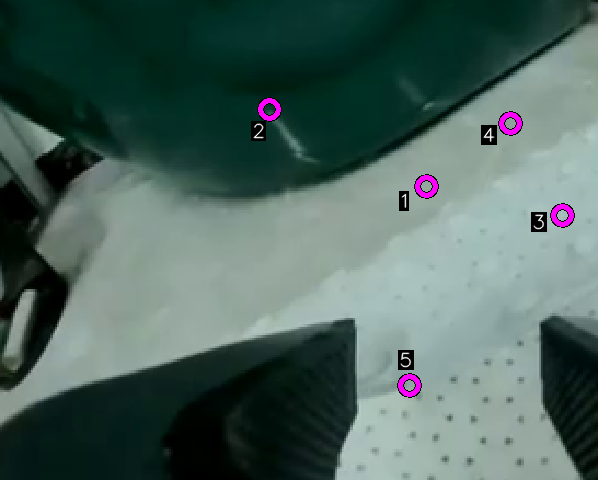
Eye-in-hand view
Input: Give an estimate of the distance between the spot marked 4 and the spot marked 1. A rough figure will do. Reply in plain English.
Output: The 3D distance between the spot marked 4 and the spot marked 1 comes to 0.13 m.
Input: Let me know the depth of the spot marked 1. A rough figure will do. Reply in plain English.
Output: Relative to the camera, the spot marked 1 sits at a depth of 0.30 m.
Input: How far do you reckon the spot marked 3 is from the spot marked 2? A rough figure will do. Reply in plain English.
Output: The straight-line distance between the spot marked 3 and the spot marked 2 is 0.28 m.
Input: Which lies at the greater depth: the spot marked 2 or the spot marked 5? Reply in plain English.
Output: Between the spot marked 2 and the spot marked 5, the object deeper in the scene is the spot marked 2.
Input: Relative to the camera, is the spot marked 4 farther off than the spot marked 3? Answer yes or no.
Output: yes
